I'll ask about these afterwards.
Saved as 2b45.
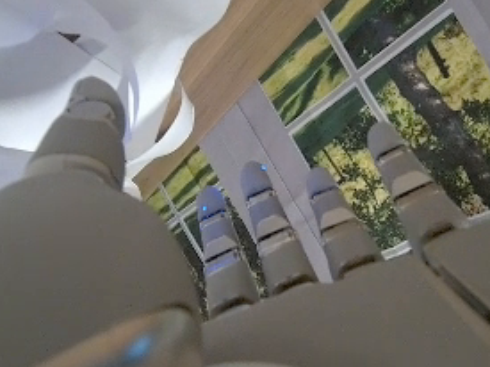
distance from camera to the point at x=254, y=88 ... 56.5 cm
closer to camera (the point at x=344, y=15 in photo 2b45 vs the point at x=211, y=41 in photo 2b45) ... the point at x=211, y=41 in photo 2b45
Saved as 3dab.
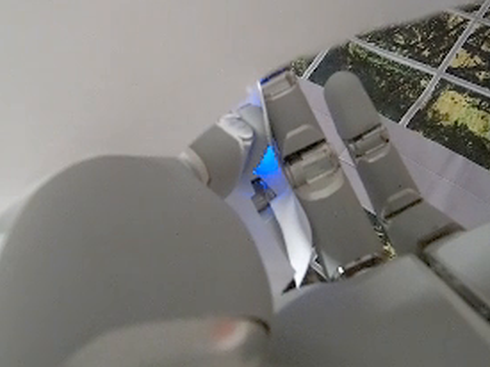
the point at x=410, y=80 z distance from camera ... 70.5 cm
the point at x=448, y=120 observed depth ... 65.6 cm
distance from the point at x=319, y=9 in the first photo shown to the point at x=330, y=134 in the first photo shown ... 14.2 cm
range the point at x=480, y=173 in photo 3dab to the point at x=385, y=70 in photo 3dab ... 23.6 cm
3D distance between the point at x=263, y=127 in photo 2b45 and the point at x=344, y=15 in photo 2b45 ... 17.7 cm
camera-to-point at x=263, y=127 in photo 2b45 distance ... 57.5 cm
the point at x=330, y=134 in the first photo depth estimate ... 52.2 cm
